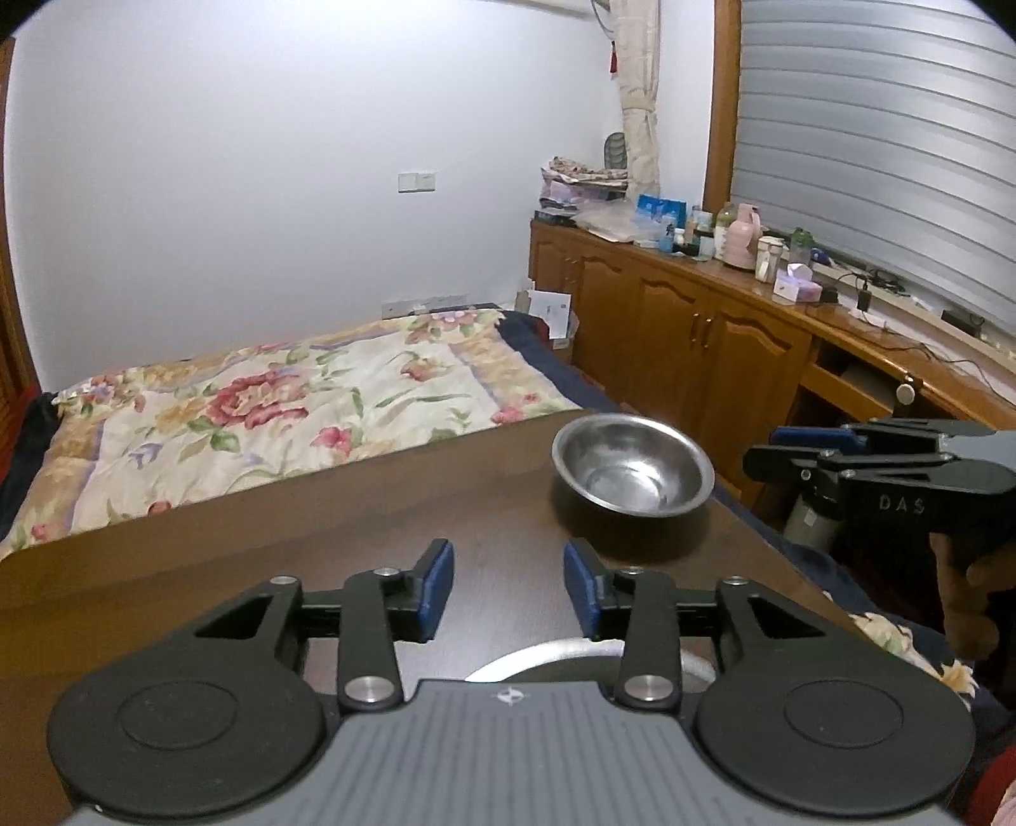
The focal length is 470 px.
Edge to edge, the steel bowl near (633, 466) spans 5.4 inches.
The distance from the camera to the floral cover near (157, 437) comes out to 34.3 inches.
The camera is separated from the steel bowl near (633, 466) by 16.8 inches.
